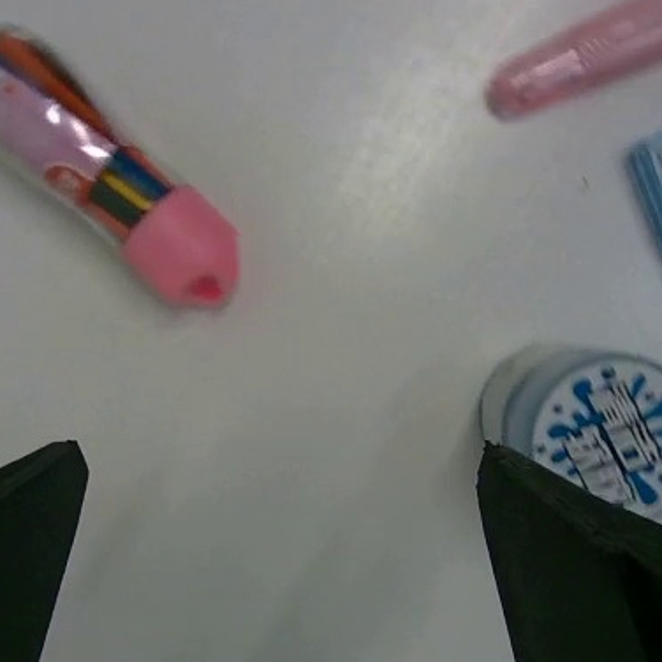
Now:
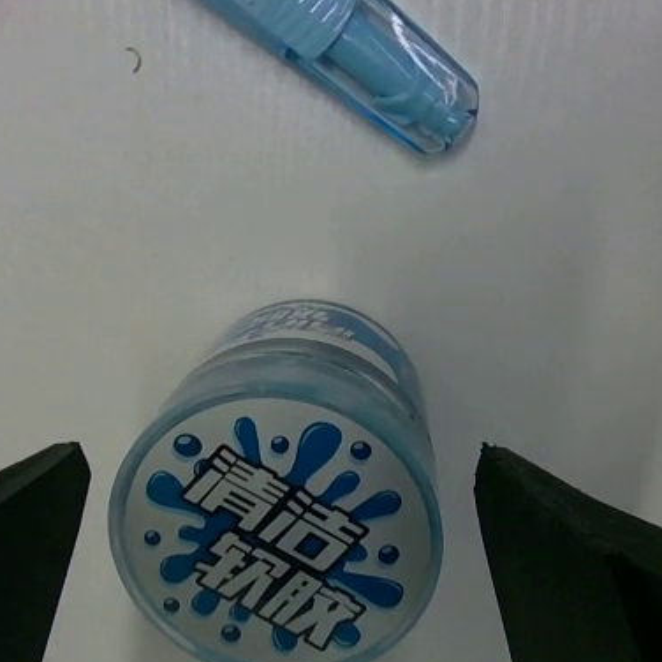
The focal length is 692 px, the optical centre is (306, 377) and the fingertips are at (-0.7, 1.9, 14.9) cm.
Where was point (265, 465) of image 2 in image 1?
[636, 402]
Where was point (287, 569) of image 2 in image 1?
[610, 459]
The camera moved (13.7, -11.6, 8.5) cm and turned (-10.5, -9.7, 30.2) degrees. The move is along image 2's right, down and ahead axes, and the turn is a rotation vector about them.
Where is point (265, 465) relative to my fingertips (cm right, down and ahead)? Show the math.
Same point in image 1: (636, 402)
Lens distortion: small
With the camera's turn undone = (636, 402) rotated by (10.5, 9.7, -30.2) degrees = (731, 48)
Parallax in x = 731 - 265 = 466 px
Pixels from centre = 731 - 306 = 425 px
Depth = (focal length * move right - pixels from centre * move ahead) / parallax = (692 * 13.7 - 425 * 8.5) / 466 = (9480.4 - 3612.5) / 466 = 5867.9 / 466 = 12.6 cm
Right of the camera = (x - centre x) * depth / focal length = (265 - 306) * 12.6 / 692 = -0.7 cm
Down from the camera = (y - centre y) * depth / focal length = (465 - 377) * 12.6 / 692 = 1.6 cm
From the fingertips = (right, down, depth) - fingertips = (-0.7, 1.6, 12.6) - (-0.7, 1.9, 14.9) = (0.0, -0.3, -2.3) cm
Between the fingers? no
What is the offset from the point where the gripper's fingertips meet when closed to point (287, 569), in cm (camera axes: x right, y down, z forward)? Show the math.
Same point in image 1: (610, 459)
Lens distortion: small
With the camera's turn undone = (610, 459) rotated by (10.5, 9.7, -30.2) degrees = (730, 123)
Parallax in y = 123 - 569 = -446 px
Pixels from centre = 123 - 377 = -254 px
Depth = (focal length * move down - pixels from centre * move ahead) / parallax = (692 * (-11.6) - (-254) * 8.5) / (-446) = (-8027.2 - (-2159)) / (-446) = -5868.2 / (-446) = 13.2 cm
Right of the camera = (x - centre x) * depth / focal length = (287 - 306) * 13.2 / 692 = -0.4 cm
Down from the camera = (y - centre y) * depth / focal length = (569 - 377) * 13.2 / 692 = 3.7 cm
From the fingertips = (right, down, depth) - fingertips = (-0.4, 3.7, 13.2) - (-0.7, 1.9, 14.9) = (0.3, 1.8, -1.7) cm
Between the fingers? maybe
